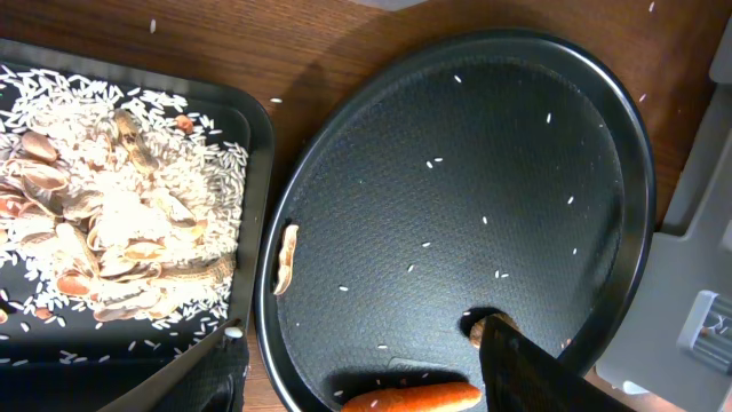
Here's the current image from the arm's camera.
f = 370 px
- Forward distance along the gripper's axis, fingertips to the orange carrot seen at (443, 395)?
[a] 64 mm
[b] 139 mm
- [b]
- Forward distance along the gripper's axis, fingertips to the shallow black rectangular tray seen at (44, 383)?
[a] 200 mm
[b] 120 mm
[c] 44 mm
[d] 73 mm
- [d]
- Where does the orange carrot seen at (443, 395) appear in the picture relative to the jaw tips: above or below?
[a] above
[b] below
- [b]
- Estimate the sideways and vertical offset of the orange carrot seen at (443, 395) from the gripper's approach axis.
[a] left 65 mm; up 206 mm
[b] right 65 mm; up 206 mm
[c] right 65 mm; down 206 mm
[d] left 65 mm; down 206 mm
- [c]
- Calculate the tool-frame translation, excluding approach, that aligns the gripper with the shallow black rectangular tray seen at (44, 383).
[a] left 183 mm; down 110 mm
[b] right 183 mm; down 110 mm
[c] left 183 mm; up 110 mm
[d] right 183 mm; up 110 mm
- [a]
